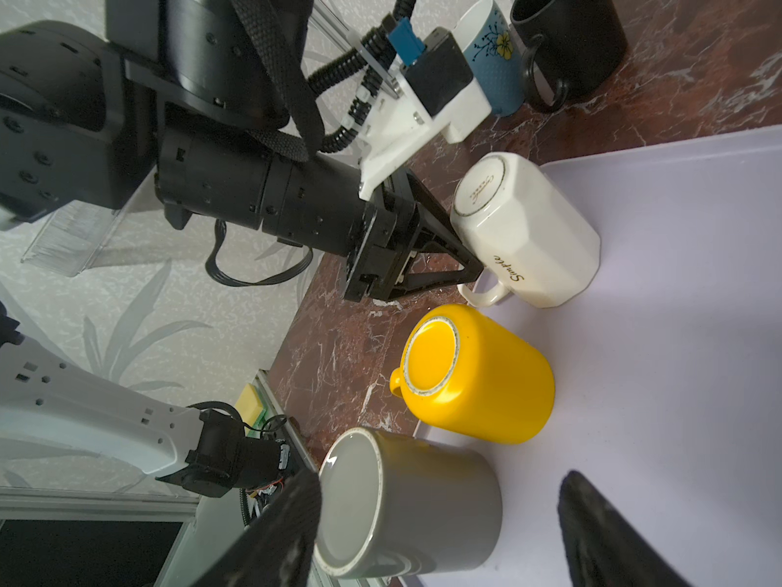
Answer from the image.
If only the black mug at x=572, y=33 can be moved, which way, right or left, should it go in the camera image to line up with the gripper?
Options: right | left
left
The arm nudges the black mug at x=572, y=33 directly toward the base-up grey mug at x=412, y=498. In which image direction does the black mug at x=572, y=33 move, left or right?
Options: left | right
left
